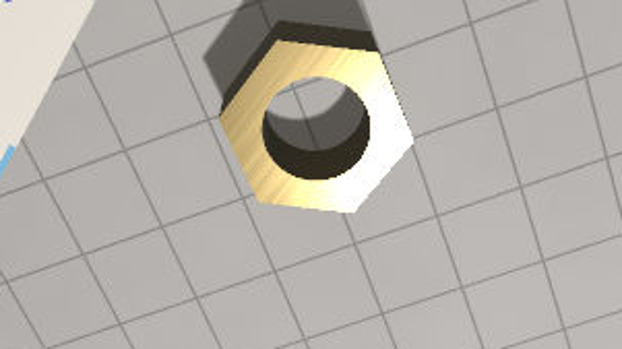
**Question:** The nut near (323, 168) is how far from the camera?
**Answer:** about 226 millimetres

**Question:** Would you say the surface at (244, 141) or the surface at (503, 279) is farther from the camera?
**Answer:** the surface at (503, 279)

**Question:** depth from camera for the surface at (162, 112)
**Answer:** about 234 millimetres

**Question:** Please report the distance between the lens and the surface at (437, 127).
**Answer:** about 236 millimetres

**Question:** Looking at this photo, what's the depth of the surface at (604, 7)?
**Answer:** about 226 millimetres

